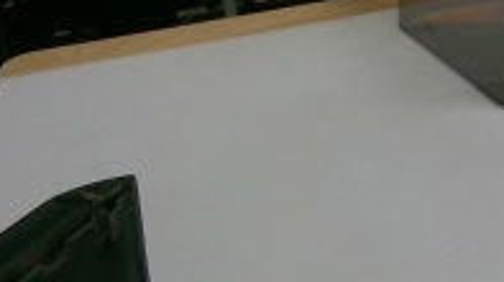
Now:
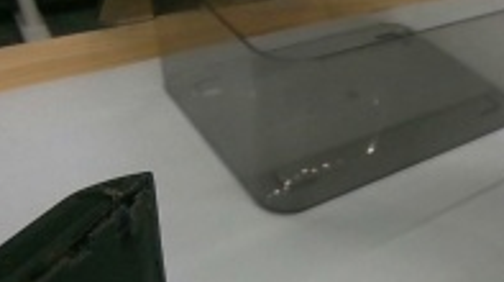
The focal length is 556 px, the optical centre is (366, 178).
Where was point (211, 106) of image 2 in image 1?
[452, 20]
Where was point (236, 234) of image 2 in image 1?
[478, 123]
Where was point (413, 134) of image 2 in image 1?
out of view
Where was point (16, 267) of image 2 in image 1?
on the gripper
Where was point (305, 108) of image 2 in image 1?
out of view
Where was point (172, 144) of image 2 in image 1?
[411, 64]
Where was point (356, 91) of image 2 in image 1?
out of view
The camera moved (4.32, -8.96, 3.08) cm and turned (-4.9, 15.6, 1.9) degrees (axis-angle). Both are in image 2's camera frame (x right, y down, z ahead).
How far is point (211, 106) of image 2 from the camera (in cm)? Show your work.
In image 1: (452, 20)
Lens distortion: small
With the camera's turn undone = (452, 20) rotated by (4.9, -15.6, -1.9) degrees = (294, -33)
Parallax in y = -33 - 106 = -139 px
Pixels from centre = -33 - 178 = -211 px
Depth = (focal length * move down - pixels from centre * move ahead) / parallax = (556 * (-8.96) - (-211) * 3.08) / (-139) = (-4981.76 - (-649.88)) / (-139) = -4331.88 / (-139) = 31.2 cm
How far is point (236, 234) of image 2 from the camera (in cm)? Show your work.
In image 1: (478, 123)
Lens distortion: small
With the camera's turn undone = (478, 123) rotated by (4.9, -15.6, -1.9) degrees = (323, 74)
Parallax in y = 74 - 234 = -160 px
Pixels from centre = 74 - 178 = -104 px
Depth = (focal length * move down - pixels from centre * move ahead) / parallax = (556 * (-8.96) - (-104) * 3.08) / (-160) = (-4981.76 - (-320.32)) / (-160) = -4661.44 / (-160) = 29.1 cm
